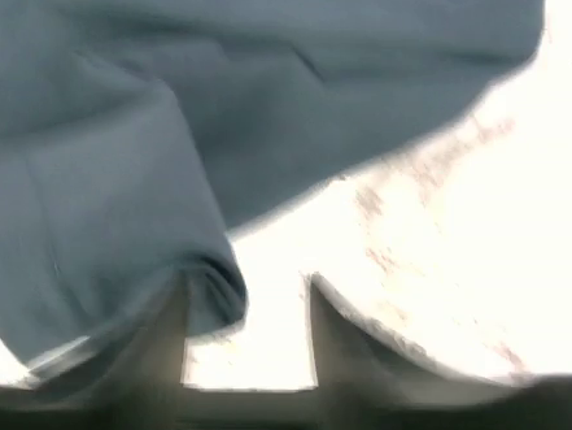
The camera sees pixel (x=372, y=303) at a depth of 30.8 centimetres.
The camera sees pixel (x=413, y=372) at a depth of 8.1 centimetres.
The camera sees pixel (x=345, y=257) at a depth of 30.4 centimetres.
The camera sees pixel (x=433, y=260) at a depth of 30.6 centimetres.
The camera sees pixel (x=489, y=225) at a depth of 30.5 centimetres.
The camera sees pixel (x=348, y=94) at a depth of 25.8 centimetres.
